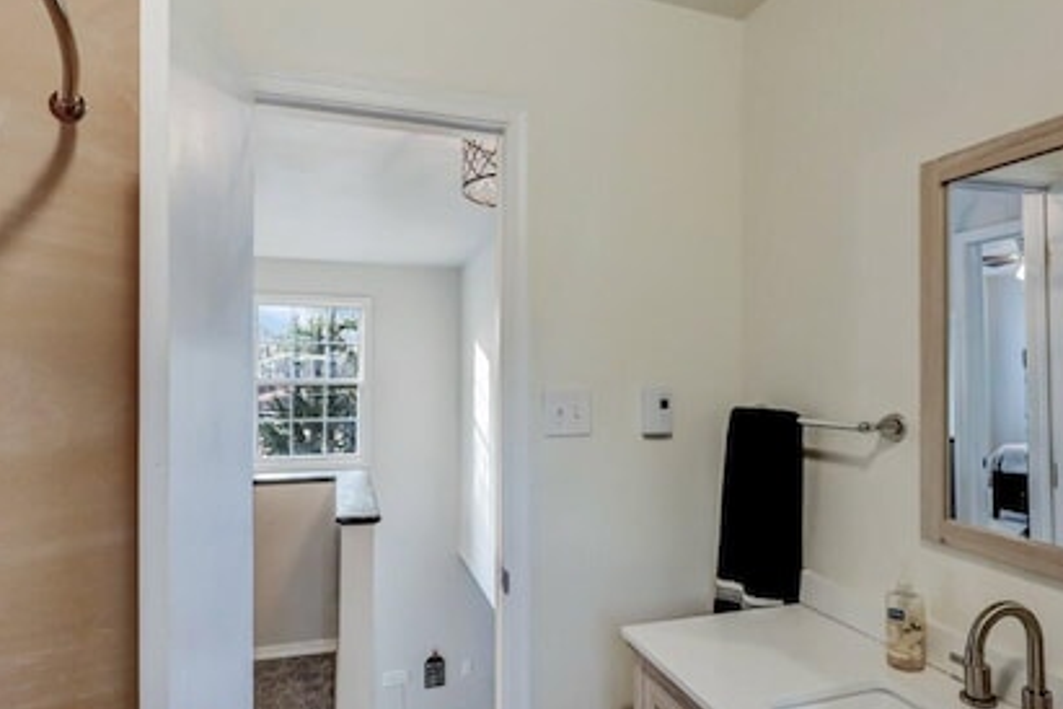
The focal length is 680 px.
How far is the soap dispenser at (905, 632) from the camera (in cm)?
126.9
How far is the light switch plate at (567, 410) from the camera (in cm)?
166.9
